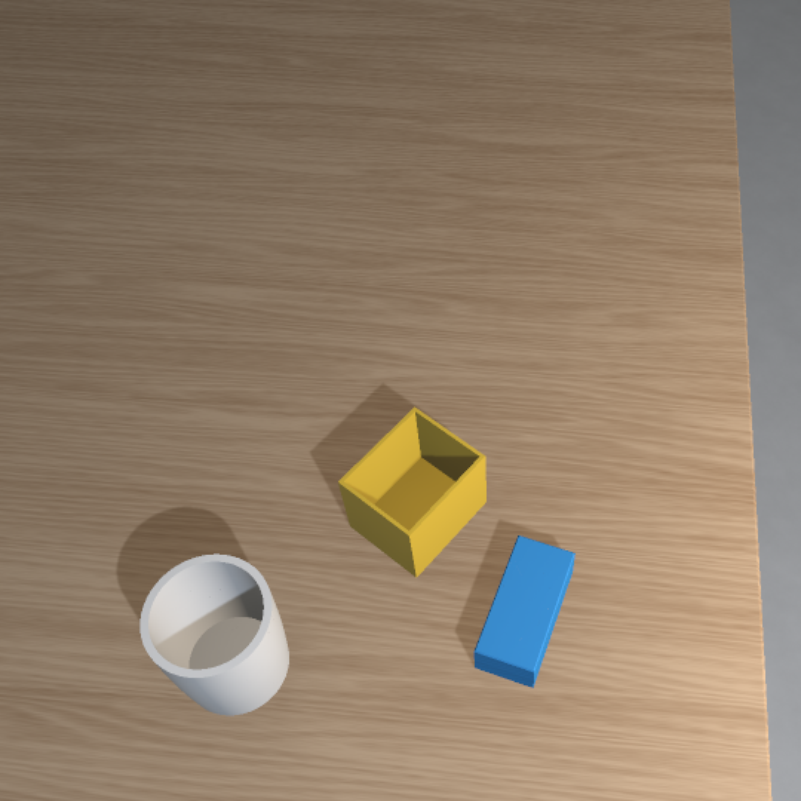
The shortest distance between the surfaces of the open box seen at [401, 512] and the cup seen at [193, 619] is 7.2 centimeters.
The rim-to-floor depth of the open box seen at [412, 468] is 5.4 centimeters.
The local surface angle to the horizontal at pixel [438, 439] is 90°.
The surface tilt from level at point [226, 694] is 87°.
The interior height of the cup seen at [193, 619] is 6.9 centimeters.
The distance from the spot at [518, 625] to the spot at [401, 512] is 11.5 centimeters.
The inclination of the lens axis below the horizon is 55°.
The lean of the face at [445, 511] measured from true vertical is 1°.
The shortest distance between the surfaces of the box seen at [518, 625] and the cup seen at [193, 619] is 10.6 centimeters.
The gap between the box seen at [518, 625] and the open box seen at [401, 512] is 3.8 centimeters.
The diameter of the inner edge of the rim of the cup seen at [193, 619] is 6.0 centimeters.
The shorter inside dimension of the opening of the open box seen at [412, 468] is 5.1 centimeters.
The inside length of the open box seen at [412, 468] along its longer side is 6.3 centimeters.
